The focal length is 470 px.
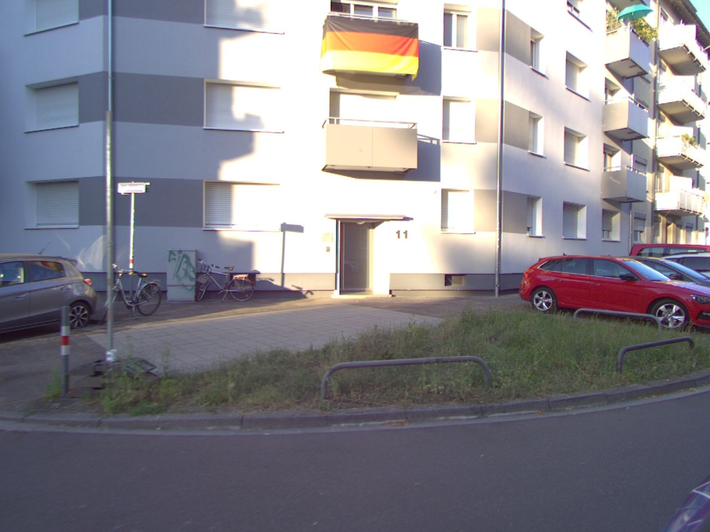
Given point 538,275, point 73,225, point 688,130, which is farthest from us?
point 688,130

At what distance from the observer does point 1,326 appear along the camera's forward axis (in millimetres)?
7661

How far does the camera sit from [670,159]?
91.6ft

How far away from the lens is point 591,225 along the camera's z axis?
1997cm

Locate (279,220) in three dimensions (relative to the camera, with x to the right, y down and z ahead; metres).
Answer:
(-2.29, -1.31, 14.03)

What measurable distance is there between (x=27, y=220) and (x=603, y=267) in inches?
623

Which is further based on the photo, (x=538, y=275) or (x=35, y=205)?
(x=35, y=205)

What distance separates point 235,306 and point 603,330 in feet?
26.3

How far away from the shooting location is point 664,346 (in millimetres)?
7072

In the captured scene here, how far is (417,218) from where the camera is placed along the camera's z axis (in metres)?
14.7

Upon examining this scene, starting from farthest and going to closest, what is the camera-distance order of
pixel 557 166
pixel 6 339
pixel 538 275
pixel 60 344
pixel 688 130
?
pixel 688 130 > pixel 557 166 > pixel 538 275 > pixel 6 339 > pixel 60 344

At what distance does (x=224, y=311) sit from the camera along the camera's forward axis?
36.1ft

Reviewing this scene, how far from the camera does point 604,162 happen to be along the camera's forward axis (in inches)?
816

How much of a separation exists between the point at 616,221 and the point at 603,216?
2456 mm

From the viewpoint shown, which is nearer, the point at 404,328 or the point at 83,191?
the point at 404,328

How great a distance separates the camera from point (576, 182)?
62.0 ft

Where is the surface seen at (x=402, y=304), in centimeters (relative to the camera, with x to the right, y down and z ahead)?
(122, 98, 1238)

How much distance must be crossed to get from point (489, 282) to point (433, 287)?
1834 millimetres

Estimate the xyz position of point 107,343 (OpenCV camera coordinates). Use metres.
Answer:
(-4.09, 1.23, 7.58)

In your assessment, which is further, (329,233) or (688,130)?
(688,130)

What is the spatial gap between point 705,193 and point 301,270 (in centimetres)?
2786

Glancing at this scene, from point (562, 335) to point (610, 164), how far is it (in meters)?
18.1

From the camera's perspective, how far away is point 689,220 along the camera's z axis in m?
31.0
